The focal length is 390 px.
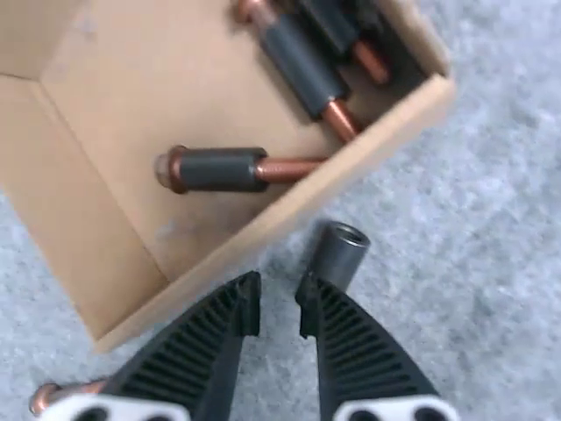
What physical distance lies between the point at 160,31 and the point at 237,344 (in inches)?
5.62

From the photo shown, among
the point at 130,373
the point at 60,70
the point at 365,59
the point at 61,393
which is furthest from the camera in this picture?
the point at 61,393

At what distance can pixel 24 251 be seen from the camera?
0.813 ft

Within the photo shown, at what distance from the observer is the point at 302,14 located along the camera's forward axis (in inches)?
5.58

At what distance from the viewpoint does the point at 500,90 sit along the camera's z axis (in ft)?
0.425

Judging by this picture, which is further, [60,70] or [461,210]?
[60,70]

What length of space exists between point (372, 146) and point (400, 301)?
79mm

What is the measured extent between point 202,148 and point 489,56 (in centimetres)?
11.9

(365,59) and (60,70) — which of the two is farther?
(60,70)

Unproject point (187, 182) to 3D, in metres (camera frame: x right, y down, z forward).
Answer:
(-0.044, -0.012, 0.167)

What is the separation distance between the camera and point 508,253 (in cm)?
13.6

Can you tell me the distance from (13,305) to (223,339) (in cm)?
23.4

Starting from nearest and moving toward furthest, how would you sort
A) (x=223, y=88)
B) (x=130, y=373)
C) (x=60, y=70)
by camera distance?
(x=130, y=373)
(x=223, y=88)
(x=60, y=70)

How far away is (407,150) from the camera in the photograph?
5.69 inches

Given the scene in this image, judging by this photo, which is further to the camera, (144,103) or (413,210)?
(144,103)

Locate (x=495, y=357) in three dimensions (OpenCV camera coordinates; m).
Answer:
(0.074, 0.053, 0.143)

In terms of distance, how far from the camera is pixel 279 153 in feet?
0.540

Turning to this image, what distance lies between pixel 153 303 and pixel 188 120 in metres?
0.086

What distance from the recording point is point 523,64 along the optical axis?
126 mm

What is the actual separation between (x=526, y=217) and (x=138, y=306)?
158mm

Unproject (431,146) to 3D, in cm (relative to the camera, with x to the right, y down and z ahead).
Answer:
(5.0, -2.3, 14.1)

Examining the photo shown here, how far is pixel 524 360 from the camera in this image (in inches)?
5.46

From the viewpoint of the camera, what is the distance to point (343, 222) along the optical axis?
159 millimetres
